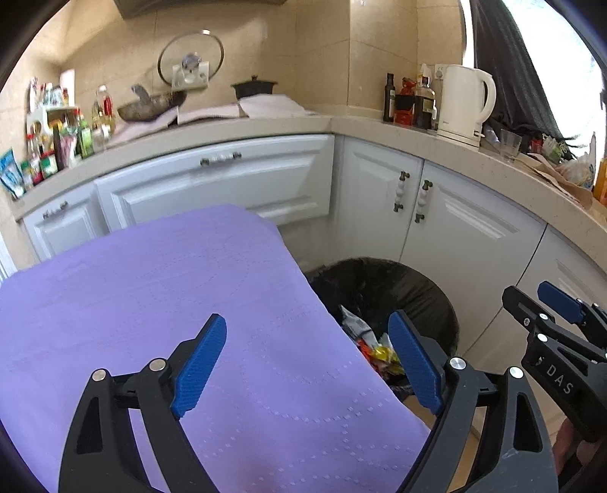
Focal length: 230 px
Question: How far away from the viewer does the surface at column 457, row 350 sit in centimetres? A rough figure will do. Say it as you would aloud.
Answer: fifty-three centimetres

Question: Of the surface at column 403, row 269 and the surface at column 154, row 127, which lies nearer to the camera?
Answer: the surface at column 403, row 269

Question: Please tell me the depth of the surface at column 362, row 170 as seen from the camera. I need it in centimetres. A rough figure will do. Say it as you would aloud.
Answer: seventy-one centimetres

Question: The surface at column 149, row 132 is how far from the camera in centimetres? A rough figure will do. Say it as you would aloud.
Answer: fifty-one centimetres

Question: dist the surface at column 362, row 170 to the surface at column 151, row 226 in centimetres? A rough figure will do. Say it as you would aloud.
Answer: sixty-three centimetres

Question: Where along the depth axis is the surface at column 279, row 177, counting from the camera in centimetres? A rough figure will do. Say it as you would aloud.
Answer: seventy-two centimetres

